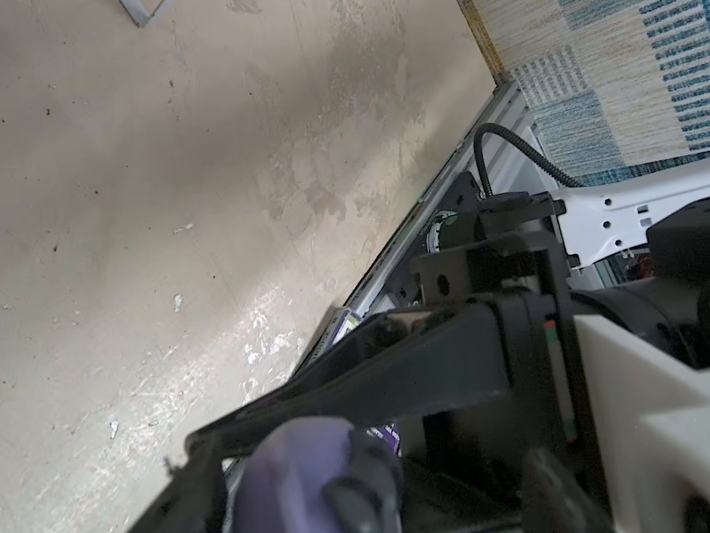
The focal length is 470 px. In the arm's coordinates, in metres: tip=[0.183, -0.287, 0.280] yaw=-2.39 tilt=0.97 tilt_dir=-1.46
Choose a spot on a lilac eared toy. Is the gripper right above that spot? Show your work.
Lilac eared toy: at (291, 522)
Going straight down, the gripper lands at: (372, 479)
Offset right in the image ≈ -0.019 m
Offset up in the image ≈ -0.003 m
Image right, in the arm's axes = (cos(yaw), sin(yaw)) = (cos(-2.39), sin(-2.39)) = (-0.731, -0.683)
Image up, in the arm's axes = (-sin(yaw), cos(yaw)) = (0.683, -0.731)
Move = offset right * image right + offset up * image up = -0.019 * (-0.731, -0.683) + (-0.003) * (0.683, -0.731) = (0.012, 0.015) m
Goal = tip + move = (0.183, -0.287) + (0.012, 0.015) = (0.195, -0.272) m
Length of the move = sqrt(0.012^2 + 0.015^2) = 0.019 m
Lined up (within 0.02 m)? 0.019 < 0.02, so yes
